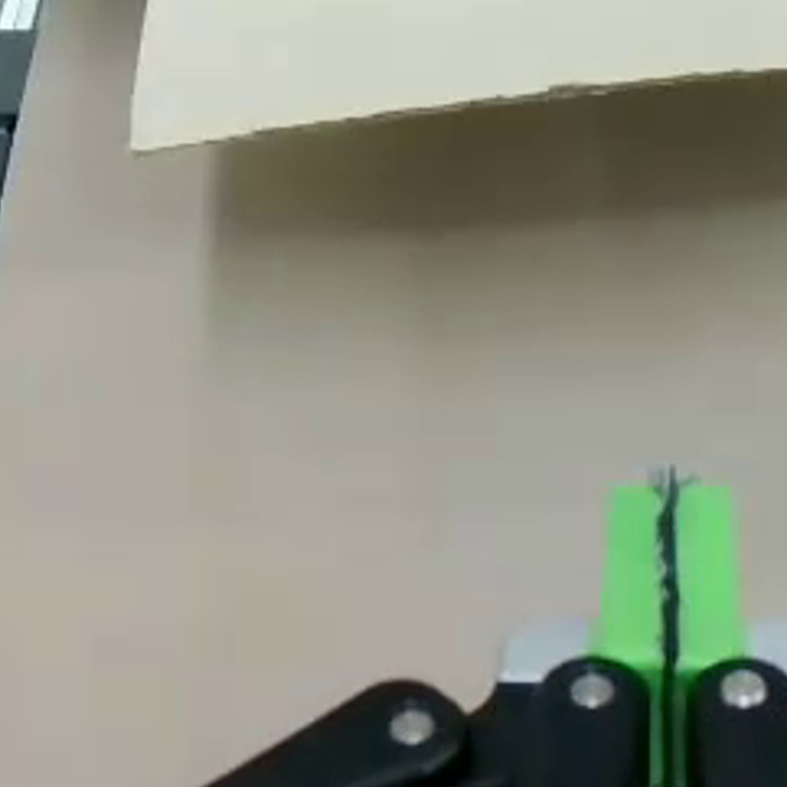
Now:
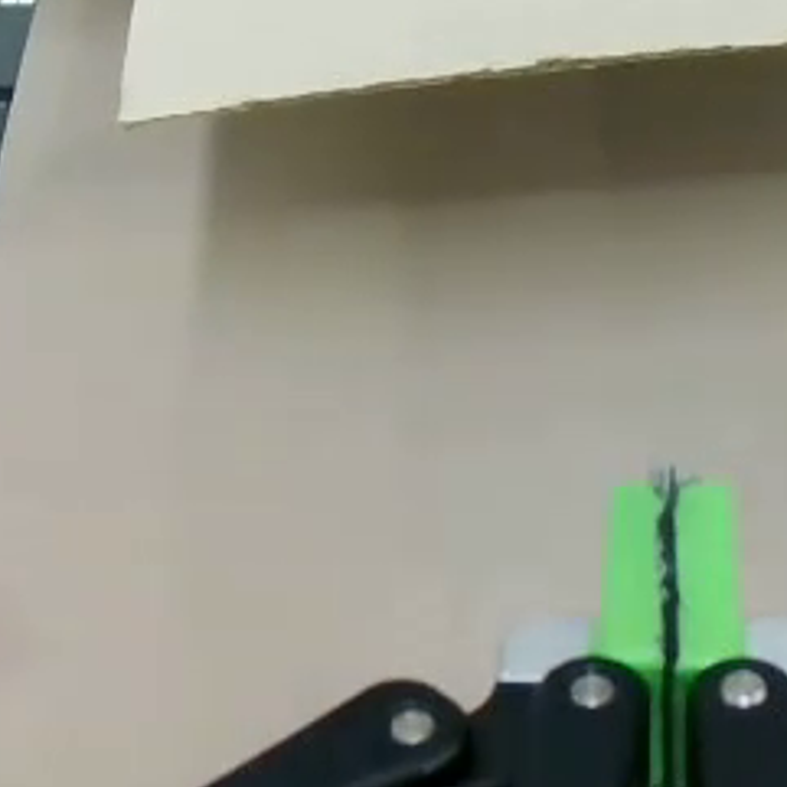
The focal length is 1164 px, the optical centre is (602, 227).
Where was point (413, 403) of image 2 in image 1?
[422, 431]
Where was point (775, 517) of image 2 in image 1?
[785, 542]
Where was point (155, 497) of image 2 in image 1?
[164, 527]
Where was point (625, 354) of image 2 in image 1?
[633, 381]
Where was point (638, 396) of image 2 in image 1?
[647, 423]
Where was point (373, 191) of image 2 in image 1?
[380, 219]
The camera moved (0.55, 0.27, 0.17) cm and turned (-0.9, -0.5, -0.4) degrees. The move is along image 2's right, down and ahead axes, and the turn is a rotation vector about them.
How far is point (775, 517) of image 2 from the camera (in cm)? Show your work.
Match in image 1: (785, 542)
Lens distortion: too large to triangulate
Depth by eye: about 33.0 cm
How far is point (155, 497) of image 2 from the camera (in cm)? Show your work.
Match in image 1: (164, 527)
Lens distortion: too large to triangulate
Depth by eye: about 33.4 cm
